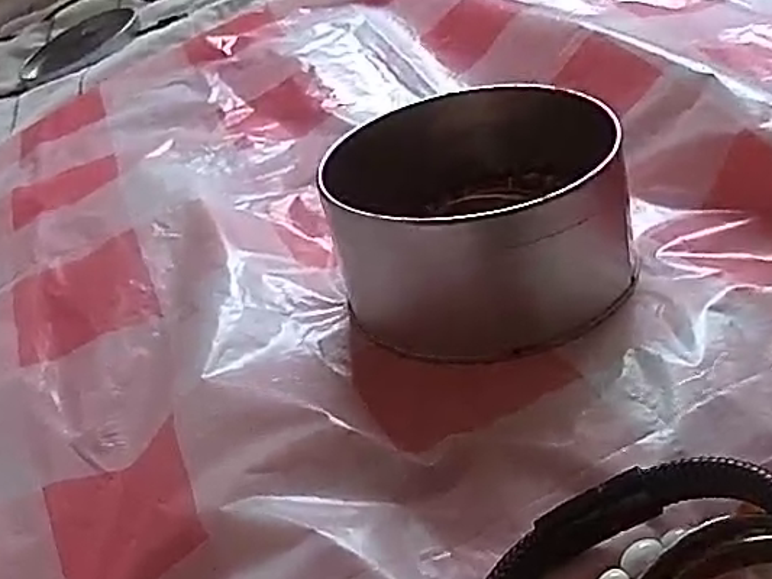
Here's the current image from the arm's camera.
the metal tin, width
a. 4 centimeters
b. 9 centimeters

b

